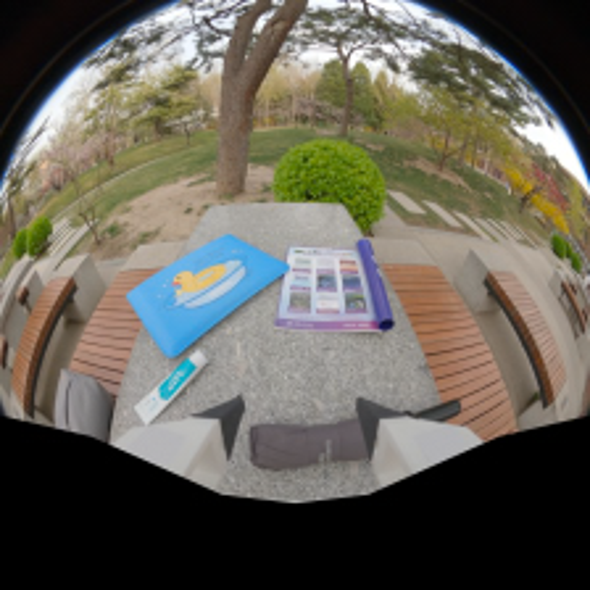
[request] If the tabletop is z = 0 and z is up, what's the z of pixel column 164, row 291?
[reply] It's 3.2 cm up.
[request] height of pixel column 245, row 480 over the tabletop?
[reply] Its height is 0.0 cm.
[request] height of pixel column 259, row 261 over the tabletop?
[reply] It's 2.7 cm up.
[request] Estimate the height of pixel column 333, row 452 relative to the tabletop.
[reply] It's 3.7 cm up.
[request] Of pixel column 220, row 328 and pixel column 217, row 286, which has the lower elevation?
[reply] Pixel column 220, row 328 is lower.
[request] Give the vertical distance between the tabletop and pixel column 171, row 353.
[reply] It's 1.7 cm up.
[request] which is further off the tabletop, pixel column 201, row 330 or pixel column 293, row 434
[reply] It's pixel column 293, row 434.
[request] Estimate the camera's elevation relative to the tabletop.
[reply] The camera is at 34.6 cm.
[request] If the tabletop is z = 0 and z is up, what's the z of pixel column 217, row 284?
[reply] It's 3.0 cm up.
